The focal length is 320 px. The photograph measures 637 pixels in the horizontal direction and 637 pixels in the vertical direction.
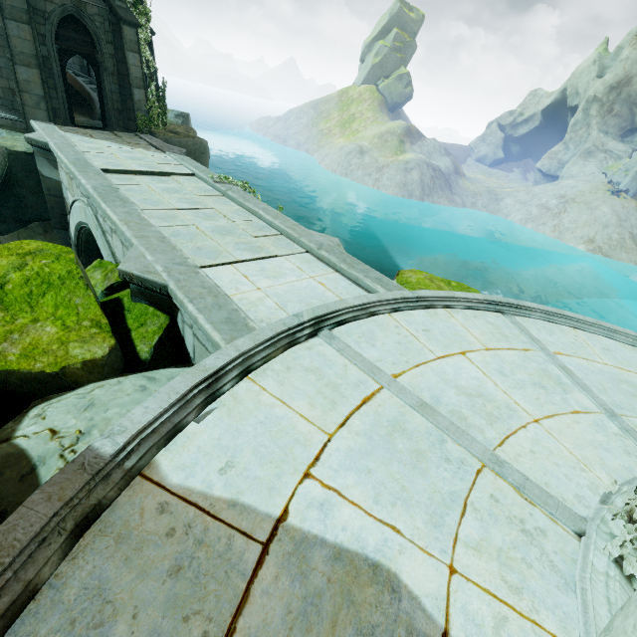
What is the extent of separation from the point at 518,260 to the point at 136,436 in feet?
144

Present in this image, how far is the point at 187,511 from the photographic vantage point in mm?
2607

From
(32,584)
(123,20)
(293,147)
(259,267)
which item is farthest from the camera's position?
(293,147)

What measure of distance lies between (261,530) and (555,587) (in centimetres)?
257

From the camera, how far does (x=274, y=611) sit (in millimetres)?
2219

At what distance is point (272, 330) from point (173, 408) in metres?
1.68

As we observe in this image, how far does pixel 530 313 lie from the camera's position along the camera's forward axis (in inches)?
285

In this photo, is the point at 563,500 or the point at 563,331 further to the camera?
the point at 563,331

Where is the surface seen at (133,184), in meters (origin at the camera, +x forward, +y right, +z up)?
(8.96, -5.19, 3.77)

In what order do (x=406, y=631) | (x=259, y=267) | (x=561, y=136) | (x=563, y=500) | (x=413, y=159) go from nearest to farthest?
(x=406, y=631)
(x=563, y=500)
(x=259, y=267)
(x=413, y=159)
(x=561, y=136)

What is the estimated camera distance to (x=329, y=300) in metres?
6.09

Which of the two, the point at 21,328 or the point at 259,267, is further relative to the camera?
the point at 259,267

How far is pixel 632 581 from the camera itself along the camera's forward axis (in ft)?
8.87

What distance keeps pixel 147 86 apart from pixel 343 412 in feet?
62.3

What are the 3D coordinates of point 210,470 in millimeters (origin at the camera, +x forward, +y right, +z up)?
(2914, -988, -1389)

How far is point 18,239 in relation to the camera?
38.1ft

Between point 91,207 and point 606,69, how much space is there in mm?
74299

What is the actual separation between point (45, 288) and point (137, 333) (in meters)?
1.42

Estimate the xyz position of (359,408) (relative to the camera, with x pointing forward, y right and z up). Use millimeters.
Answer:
(3906, 507, -1105)

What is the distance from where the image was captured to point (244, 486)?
113 inches

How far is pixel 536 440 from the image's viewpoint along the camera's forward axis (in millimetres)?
4105

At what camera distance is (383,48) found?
59.1 metres

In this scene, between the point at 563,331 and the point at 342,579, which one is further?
the point at 563,331
